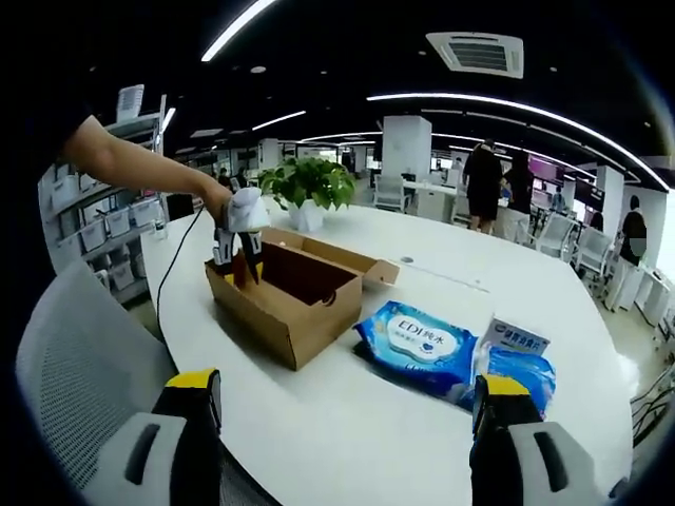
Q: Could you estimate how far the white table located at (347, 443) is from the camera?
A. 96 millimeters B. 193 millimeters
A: B.
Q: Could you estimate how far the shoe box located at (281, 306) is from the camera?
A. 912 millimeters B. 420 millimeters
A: B.
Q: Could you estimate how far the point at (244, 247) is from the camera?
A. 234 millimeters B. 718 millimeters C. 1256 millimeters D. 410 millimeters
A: D.
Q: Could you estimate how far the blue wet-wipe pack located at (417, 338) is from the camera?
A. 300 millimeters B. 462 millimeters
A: A.
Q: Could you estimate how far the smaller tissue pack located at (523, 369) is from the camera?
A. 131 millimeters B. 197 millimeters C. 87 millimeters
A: B.
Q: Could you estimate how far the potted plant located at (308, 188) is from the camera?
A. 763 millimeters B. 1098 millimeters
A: A.
